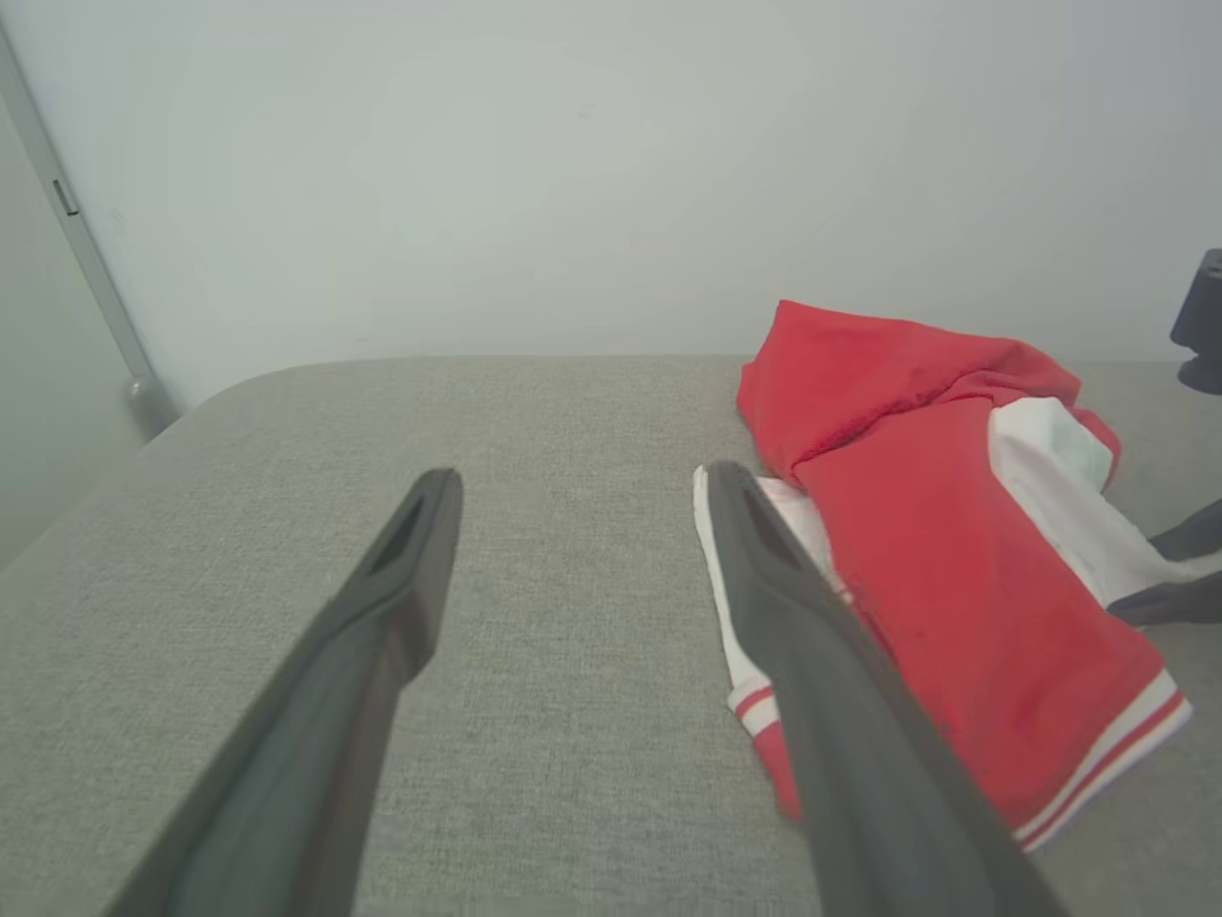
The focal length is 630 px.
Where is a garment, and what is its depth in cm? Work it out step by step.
Pixel: (873, 392)
Endpoints: (839, 313), (1155, 745)
Size in the image = √((1155 − 839)² + (745 − 313)²) = 535 px
Actual size ≈ 23.2 cm
Depth = focal length × actual size / size in the image = 630 × 23.2 / 535 = 27.3 cm
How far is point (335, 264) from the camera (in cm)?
64.6
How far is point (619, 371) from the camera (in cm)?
46.0
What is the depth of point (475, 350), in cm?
68.8
